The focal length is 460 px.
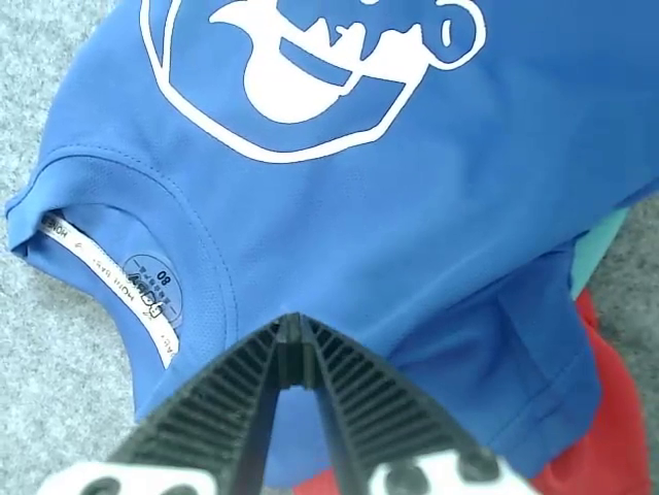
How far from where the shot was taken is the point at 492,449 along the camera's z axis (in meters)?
0.159

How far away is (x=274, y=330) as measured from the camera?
4.95 inches

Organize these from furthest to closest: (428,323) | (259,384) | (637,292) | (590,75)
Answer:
(637,292)
(590,75)
(428,323)
(259,384)

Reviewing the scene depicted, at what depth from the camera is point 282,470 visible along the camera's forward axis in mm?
166

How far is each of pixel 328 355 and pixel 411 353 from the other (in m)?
0.046

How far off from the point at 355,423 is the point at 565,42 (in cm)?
16.4

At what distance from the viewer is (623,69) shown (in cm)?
16.8

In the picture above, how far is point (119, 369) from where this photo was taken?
21.8 cm

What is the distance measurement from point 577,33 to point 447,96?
0.056 m

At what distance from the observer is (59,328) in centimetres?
22.1

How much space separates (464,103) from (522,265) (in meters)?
0.064

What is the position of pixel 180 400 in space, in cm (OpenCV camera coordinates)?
(-2.9, 3.0, 9.4)

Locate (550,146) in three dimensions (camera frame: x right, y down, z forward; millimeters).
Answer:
(75, -34, 158)

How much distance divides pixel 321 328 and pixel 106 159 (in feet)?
0.404

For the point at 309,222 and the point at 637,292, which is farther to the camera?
the point at 637,292

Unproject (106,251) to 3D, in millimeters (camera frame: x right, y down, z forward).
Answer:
(-94, 1, 198)

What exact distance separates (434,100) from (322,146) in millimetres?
44

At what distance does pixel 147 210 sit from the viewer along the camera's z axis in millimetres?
191

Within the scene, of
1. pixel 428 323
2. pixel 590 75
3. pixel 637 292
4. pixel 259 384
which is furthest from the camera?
pixel 637 292

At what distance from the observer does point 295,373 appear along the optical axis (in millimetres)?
120

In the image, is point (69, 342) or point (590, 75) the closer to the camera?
point (590, 75)

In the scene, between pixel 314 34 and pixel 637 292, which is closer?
pixel 314 34

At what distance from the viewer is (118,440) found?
217mm
